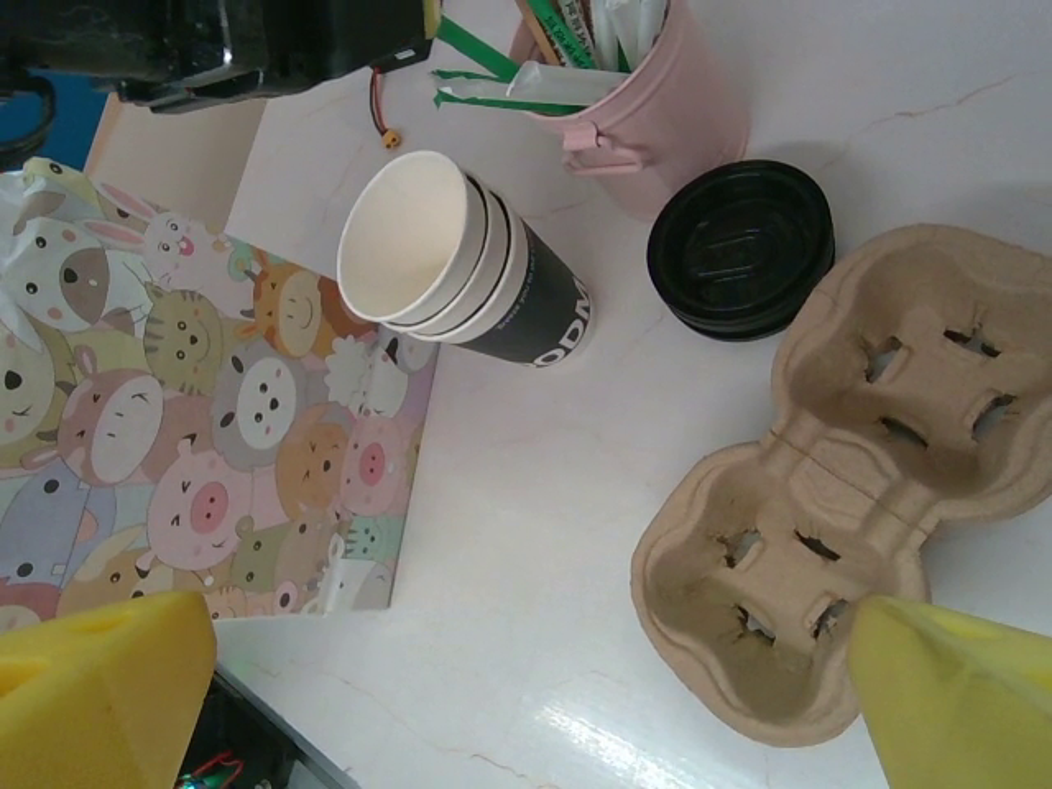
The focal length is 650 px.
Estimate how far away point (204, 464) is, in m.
0.328
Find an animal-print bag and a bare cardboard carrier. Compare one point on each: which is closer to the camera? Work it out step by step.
Animal-print bag: at (214, 444), depth ≈ 33.2 cm
Bare cardboard carrier: at (855, 493), depth ≈ 24.8 cm
Comparison: 24.8 < 33.2
Closer to the camera: bare cardboard carrier
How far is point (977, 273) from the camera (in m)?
0.243
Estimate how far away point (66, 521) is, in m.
0.278
